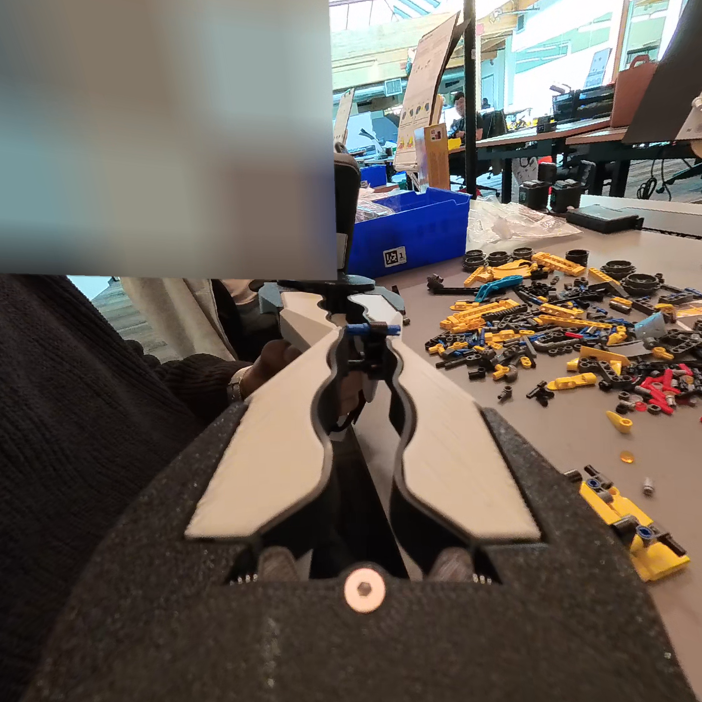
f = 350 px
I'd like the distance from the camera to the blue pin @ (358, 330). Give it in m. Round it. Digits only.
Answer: 0.15
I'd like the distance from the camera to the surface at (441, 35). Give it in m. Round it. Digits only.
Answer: 1.23
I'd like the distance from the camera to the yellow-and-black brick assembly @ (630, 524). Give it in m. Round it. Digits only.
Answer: 0.16
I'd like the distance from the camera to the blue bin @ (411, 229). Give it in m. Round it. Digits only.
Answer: 0.60
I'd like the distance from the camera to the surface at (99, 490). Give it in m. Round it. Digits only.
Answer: 0.20
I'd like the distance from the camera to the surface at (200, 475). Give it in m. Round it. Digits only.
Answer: 0.08
